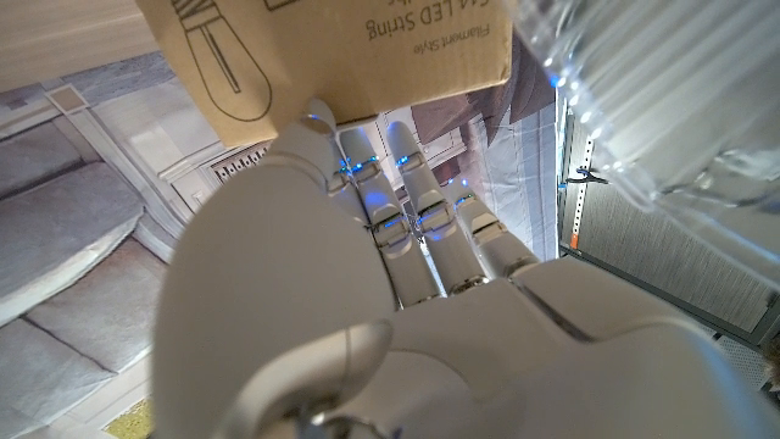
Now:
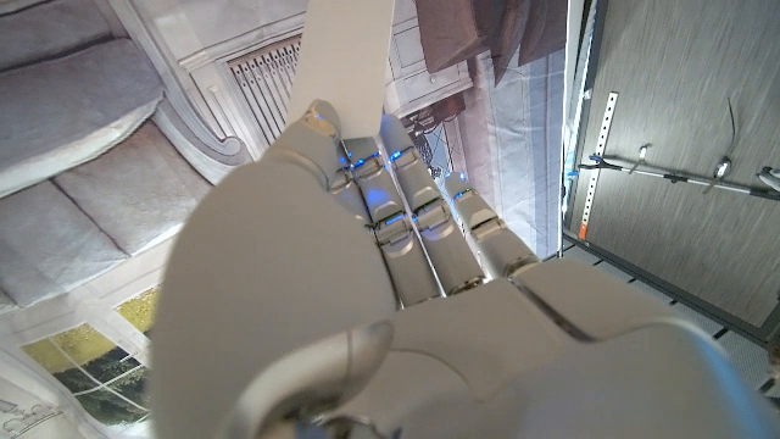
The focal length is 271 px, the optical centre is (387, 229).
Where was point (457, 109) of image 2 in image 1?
[452, 173]
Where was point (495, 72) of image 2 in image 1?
[487, 133]
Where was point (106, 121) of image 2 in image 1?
[82, 245]
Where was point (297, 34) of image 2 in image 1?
hidden
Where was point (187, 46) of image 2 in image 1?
[166, 158]
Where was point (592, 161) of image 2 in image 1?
[580, 174]
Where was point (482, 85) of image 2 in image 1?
[475, 148]
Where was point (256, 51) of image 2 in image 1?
[242, 152]
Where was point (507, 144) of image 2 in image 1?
[503, 197]
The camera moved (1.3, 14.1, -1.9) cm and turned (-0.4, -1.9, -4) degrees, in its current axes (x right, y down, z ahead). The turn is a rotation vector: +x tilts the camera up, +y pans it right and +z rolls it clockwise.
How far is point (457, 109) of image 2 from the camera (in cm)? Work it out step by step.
In image 1: (452, 173)
Lens distortion: small, but non-square pixels can throw off triangulation
Estimated depth ≈ 60.6 cm
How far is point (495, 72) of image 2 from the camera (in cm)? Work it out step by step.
In image 1: (487, 133)
Lens distortion: small, but non-square pixels can throw off triangulation
Estimated depth ≈ 61.0 cm
